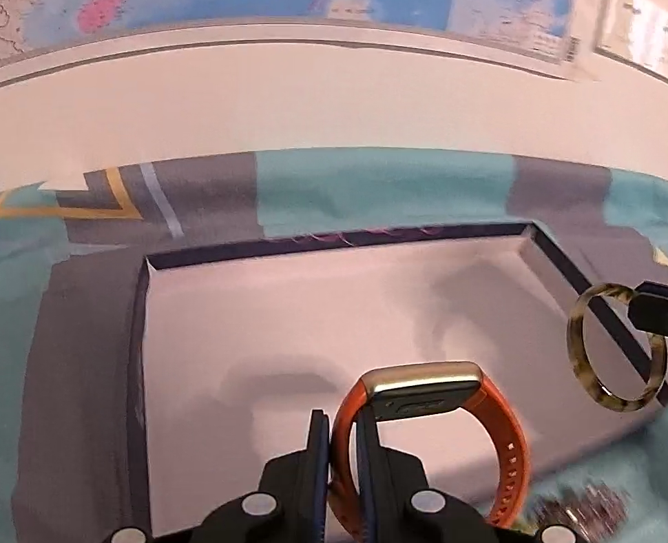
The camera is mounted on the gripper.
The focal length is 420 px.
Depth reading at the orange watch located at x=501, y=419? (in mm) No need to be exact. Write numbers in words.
one hundred twenty-nine millimetres
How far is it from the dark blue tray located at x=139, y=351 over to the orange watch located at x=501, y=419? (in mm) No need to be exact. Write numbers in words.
one hundred seventy-two millimetres
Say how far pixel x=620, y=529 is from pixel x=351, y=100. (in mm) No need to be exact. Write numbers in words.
three hundred fifty-nine millimetres
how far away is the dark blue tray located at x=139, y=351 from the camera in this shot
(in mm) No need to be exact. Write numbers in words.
one hundred ninety-nine millimetres
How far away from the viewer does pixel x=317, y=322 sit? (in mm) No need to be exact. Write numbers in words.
two hundred fifty-four millimetres
